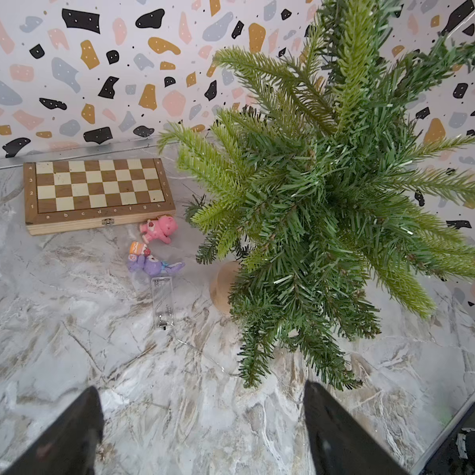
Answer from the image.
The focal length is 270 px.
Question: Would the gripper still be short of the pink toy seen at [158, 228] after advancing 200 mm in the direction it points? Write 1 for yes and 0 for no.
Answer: 1

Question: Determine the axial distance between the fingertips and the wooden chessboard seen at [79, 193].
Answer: Approx. 378 mm.

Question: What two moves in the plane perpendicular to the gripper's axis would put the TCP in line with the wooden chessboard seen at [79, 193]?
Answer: Shift 213 mm left and 40 mm down.

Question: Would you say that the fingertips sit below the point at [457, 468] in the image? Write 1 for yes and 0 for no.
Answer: 0.

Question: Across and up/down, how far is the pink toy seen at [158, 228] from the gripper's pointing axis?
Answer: It's 83 mm left and 97 mm down in the gripper's frame.

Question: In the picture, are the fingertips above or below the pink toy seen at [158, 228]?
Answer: In the picture, the fingertips are below the pink toy seen at [158, 228].

